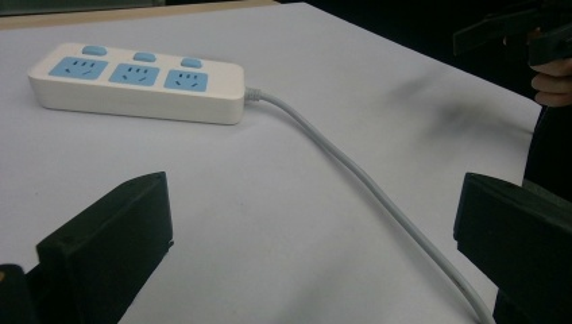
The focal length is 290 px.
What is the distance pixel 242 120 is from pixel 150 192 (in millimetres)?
209

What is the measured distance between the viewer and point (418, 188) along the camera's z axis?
0.261 m

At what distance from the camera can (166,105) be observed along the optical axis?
0.808 ft

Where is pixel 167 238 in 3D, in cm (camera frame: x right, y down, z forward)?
(-3.5, 2.2, 8.6)

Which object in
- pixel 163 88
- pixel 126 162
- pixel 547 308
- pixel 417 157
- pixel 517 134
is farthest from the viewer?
pixel 517 134

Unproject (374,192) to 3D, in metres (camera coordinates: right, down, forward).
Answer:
(0.071, 0.024, 0.236)

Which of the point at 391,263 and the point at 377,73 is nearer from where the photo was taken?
the point at 391,263

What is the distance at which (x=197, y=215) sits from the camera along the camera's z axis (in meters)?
0.195

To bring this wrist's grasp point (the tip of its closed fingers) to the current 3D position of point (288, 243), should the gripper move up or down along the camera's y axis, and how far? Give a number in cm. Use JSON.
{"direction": "down", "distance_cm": 4.6}

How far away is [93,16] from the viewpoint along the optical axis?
0.433m

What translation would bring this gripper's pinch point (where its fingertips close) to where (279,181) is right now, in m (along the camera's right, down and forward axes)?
(-0.015, 0.008, 0.119)

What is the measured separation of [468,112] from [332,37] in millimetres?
253

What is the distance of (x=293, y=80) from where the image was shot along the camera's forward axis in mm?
365

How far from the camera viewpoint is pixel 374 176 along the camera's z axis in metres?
0.261

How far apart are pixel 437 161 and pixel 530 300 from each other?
25.5 centimetres

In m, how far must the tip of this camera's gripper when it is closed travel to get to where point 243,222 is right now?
0.099

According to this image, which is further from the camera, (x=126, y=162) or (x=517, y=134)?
(x=517, y=134)

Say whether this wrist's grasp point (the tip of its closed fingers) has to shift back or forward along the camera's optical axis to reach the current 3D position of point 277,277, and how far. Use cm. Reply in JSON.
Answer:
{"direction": "forward", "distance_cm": 6.1}

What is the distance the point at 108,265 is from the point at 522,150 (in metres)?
0.433

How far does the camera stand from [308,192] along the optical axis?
230 mm

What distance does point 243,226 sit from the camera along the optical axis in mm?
196

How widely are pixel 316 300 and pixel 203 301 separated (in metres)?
0.064

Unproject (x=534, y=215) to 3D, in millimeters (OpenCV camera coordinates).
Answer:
(55, 12, 64)

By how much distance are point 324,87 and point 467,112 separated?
0.202m

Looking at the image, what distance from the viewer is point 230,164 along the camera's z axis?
0.775 feet

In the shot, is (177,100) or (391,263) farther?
(177,100)

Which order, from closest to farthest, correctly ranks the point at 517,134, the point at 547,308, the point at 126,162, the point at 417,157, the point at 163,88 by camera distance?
the point at 547,308 < the point at 126,162 < the point at 163,88 < the point at 417,157 < the point at 517,134
